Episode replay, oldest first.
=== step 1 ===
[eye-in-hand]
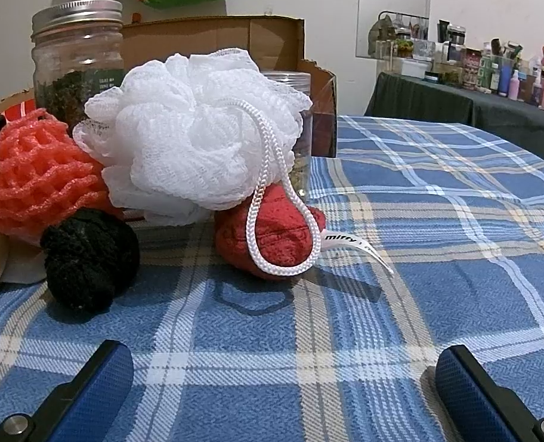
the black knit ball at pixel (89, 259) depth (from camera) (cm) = 12.3
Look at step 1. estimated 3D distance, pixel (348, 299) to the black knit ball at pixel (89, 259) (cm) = 10.0
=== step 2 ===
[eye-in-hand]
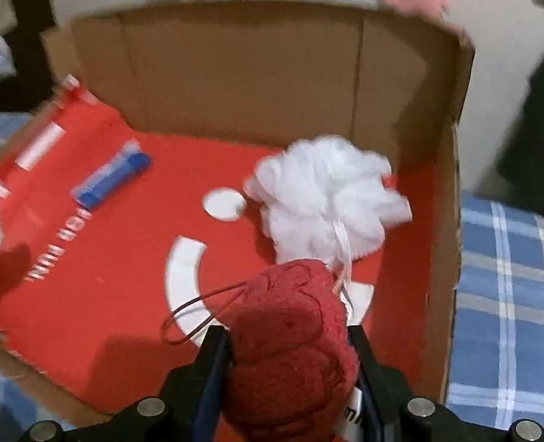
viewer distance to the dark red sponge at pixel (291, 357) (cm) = 9.1
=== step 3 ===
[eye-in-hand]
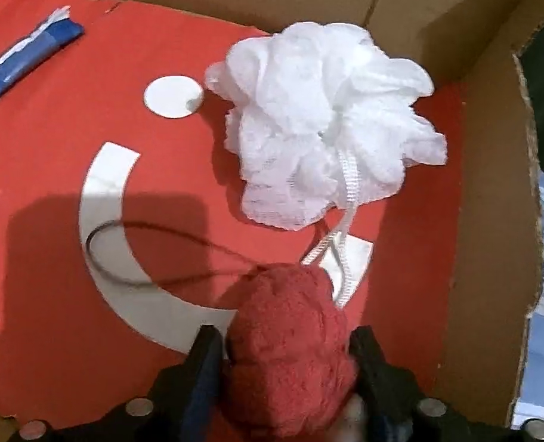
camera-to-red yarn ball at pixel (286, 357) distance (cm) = 8.9
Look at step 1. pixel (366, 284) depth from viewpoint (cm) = 15.0
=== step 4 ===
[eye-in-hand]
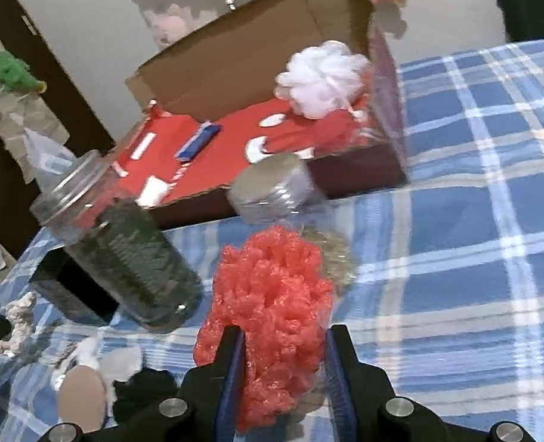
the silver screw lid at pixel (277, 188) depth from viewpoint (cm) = 16.8
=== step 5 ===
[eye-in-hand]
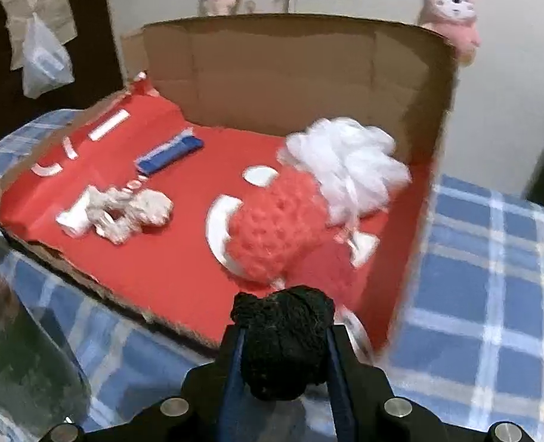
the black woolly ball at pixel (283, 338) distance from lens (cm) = 11.0
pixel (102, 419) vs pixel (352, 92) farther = pixel (352, 92)
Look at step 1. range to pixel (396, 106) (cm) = 113.9
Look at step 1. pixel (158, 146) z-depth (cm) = 10.9
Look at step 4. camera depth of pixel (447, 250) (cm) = 18.8
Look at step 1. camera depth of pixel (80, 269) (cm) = 11.9
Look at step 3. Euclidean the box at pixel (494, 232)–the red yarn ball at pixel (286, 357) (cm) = 8.7
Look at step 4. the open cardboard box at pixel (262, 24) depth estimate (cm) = 43.4
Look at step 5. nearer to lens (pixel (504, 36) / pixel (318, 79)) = pixel (318, 79)
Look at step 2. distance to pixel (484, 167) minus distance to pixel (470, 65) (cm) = 94.5
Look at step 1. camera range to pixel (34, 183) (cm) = 11.7
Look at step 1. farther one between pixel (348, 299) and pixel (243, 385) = pixel (348, 299)
